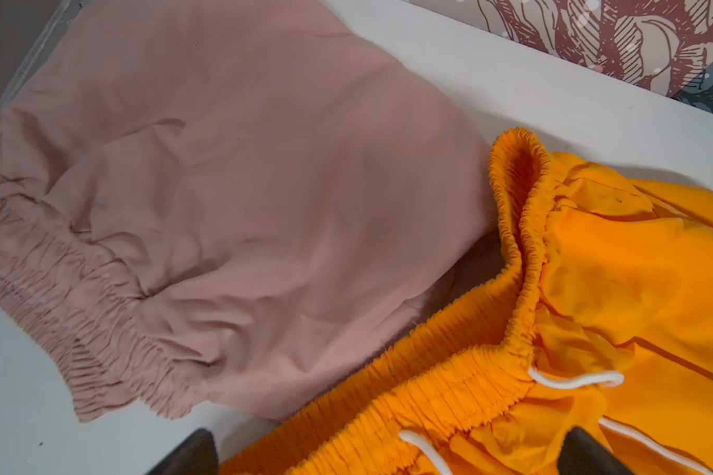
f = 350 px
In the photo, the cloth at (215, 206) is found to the left of the gripper.
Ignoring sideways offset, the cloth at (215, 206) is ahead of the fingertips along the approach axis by 13cm.
